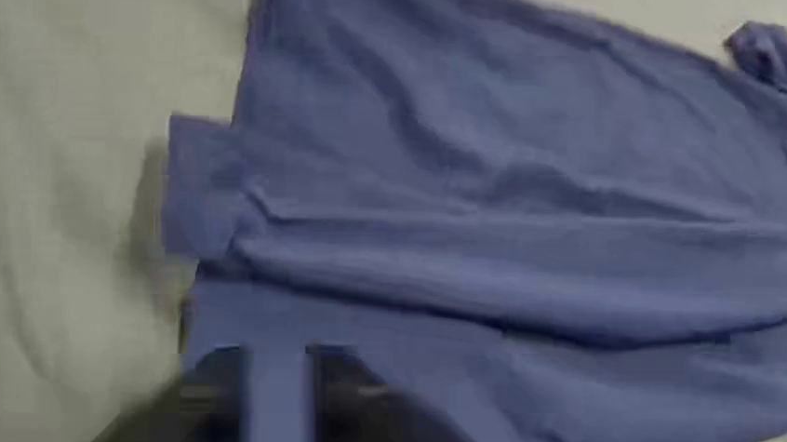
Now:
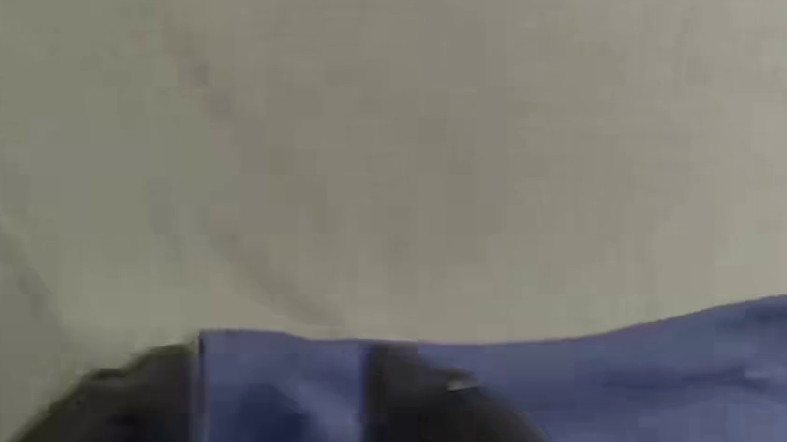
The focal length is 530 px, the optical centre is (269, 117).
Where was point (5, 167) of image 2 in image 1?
[88, 52]
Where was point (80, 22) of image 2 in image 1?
out of view
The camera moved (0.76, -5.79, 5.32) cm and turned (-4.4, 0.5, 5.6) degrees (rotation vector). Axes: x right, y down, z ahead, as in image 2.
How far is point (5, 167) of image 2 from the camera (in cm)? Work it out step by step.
Same point in image 1: (88, 52)
Lens distortion: too large to triangulate
Depth by eye ≈ 17.8 cm
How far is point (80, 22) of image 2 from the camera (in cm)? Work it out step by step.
Same point in image 1: out of view, so can't triangulate
Depth by eye ≈ 22.1 cm
